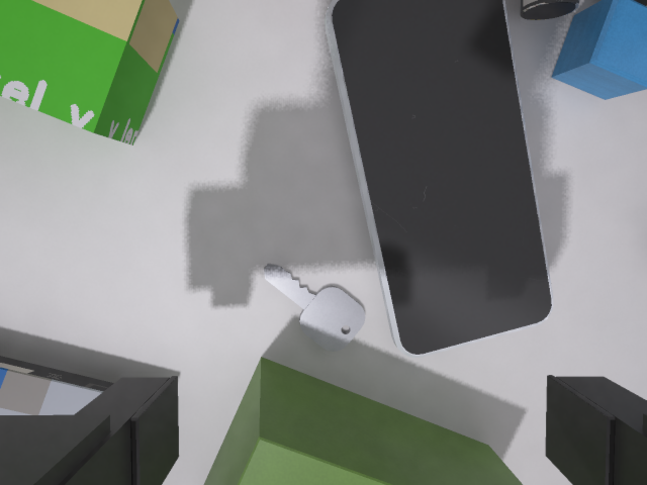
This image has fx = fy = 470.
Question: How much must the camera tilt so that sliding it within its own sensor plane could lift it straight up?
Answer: 80 degrees

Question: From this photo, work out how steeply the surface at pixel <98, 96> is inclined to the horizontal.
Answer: 0 degrees

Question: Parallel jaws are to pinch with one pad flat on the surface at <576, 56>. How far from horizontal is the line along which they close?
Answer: 0 degrees

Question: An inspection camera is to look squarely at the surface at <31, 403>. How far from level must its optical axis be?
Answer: 75 degrees

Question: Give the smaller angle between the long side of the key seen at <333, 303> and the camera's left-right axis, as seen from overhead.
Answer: 40 degrees

